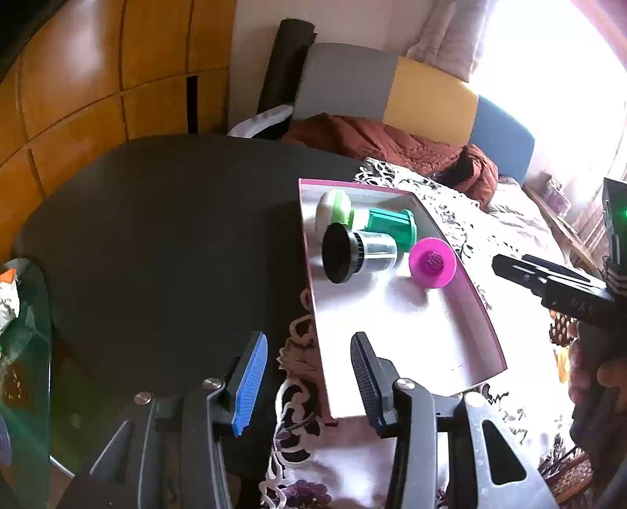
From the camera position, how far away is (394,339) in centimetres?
21.2

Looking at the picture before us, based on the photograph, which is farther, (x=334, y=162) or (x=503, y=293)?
(x=334, y=162)

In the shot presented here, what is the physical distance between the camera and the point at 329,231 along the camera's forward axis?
0.23 metres

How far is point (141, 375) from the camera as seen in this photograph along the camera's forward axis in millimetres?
155

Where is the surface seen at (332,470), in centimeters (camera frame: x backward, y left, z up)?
(-13.4, -1.7, -14.5)

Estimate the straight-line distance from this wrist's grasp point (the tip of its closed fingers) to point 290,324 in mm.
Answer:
82

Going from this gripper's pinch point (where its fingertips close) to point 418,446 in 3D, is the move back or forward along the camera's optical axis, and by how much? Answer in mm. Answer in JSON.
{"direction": "back", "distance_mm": 87}

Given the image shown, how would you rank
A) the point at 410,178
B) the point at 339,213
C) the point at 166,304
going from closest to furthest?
the point at 166,304, the point at 339,213, the point at 410,178

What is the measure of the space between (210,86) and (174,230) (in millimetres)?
1133

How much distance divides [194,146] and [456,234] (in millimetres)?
569

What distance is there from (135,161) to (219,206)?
31.7 centimetres

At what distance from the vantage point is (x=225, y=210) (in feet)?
1.00

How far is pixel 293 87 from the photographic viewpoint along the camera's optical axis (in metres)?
0.83

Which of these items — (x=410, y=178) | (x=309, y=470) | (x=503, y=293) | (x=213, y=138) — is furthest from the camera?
(x=213, y=138)

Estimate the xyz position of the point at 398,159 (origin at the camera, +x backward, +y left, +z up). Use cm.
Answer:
(-63.4, -27.2, 34.4)

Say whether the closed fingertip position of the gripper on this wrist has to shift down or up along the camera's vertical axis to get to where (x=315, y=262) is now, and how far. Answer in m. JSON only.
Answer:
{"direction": "up", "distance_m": 0.047}

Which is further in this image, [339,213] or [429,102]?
[429,102]

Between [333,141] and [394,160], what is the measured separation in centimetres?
20.6

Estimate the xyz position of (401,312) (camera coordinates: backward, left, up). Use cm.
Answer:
(-23.3, -9.5, -4.0)

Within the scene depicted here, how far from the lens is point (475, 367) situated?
0.20 metres

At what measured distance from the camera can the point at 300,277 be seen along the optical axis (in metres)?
0.25

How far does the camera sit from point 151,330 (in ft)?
0.60

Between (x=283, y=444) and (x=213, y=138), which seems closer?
(x=283, y=444)

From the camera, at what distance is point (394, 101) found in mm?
742

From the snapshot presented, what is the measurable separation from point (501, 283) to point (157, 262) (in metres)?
0.49

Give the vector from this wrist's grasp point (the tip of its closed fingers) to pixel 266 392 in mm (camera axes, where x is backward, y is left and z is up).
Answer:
(-38, 32, -57)

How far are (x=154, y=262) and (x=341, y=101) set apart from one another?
94.8 centimetres
